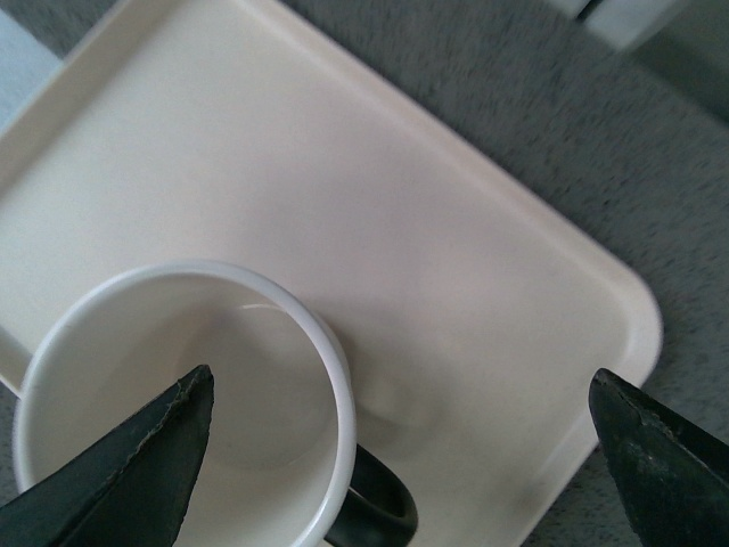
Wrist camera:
> sideways and vertical correction to aim the gripper at the mug (centimeters)? Return JSON. Count right and up as positive.
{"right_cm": -4.9, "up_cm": -8.3}
> 10 centimetres forward along the gripper axis — would that still leave it short of the mug? Return JSON.
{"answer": false}
